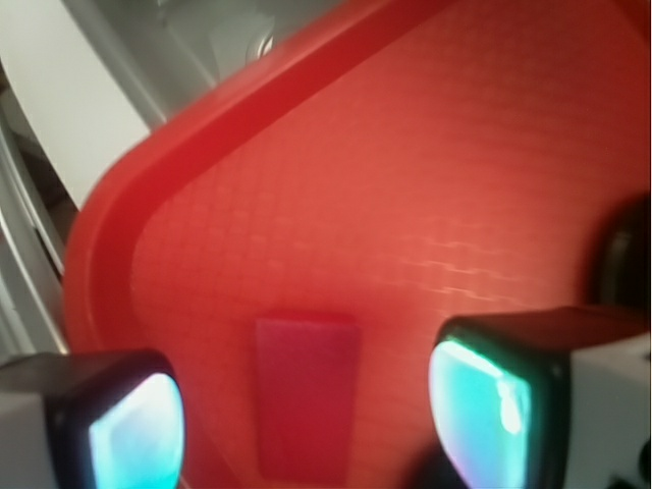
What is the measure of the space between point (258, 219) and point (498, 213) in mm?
85

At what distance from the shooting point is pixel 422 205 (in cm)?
11.8

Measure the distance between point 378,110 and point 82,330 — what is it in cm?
13.0

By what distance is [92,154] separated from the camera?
13.6 centimetres

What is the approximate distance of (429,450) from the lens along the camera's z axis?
107 millimetres

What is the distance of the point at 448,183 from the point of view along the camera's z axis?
0.118 meters

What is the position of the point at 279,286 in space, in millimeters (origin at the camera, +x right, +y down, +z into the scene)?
(-10, 13, 118)

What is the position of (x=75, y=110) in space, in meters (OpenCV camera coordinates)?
(-0.103, -0.061, 0.140)

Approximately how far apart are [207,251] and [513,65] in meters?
0.136

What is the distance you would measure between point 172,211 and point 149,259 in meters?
0.020

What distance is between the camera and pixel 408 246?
0.382 ft

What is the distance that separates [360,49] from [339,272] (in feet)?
0.273

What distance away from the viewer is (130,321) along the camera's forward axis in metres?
0.119

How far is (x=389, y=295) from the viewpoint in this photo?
0.115 m

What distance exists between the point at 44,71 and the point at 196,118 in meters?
0.098

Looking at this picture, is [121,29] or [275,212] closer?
[275,212]

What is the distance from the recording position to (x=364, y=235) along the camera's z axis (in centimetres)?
11.8

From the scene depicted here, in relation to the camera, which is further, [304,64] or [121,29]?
[121,29]

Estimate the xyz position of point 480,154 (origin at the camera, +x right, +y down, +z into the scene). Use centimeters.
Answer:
(6.2, -3.4, 11.9)

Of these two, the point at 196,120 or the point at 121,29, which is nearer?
the point at 196,120

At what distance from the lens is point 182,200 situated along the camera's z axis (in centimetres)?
12.4
